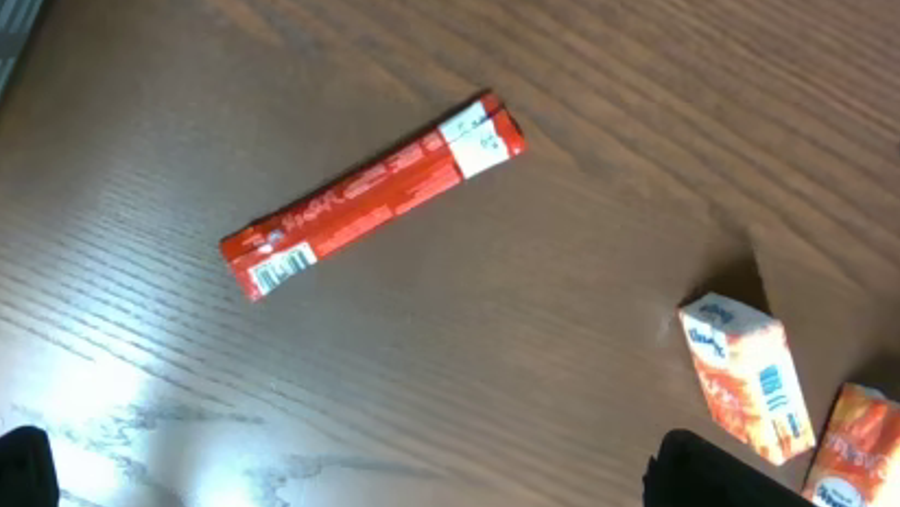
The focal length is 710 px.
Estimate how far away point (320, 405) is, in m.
0.378
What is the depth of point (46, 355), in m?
0.358
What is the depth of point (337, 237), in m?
0.352
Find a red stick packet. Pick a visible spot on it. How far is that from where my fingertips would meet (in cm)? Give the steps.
Where the fingertips would meet: at (338, 467), depth ≈ 9.5 cm
Red stick packet: at (468, 140), depth ≈ 35.2 cm
Ahead = object depth - fingertip depth = 35.2 - 9.5 = 25.7 cm
Right of the fingertips ≈ 6.2 cm
Down from the fingertips ≈ -7.1 cm
Distance = sqrt(ahead^2 + right^2 + down^2) = sqrt(25.7^2 + 6.2^2 + (-7.1)^2) = 27.4 cm
